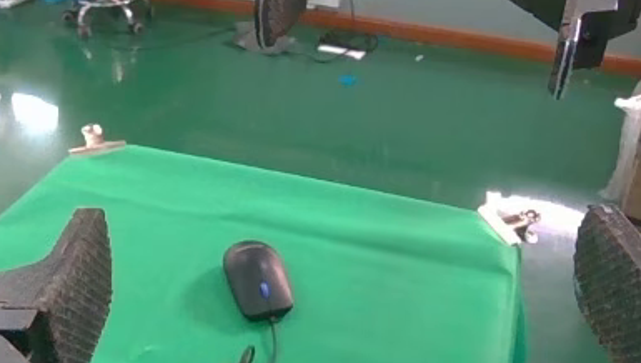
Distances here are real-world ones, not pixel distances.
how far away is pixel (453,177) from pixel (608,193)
About 0.46 meters

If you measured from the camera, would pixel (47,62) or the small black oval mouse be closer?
The small black oval mouse

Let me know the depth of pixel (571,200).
About 2.19 meters

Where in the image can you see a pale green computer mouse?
No pale green computer mouse in view

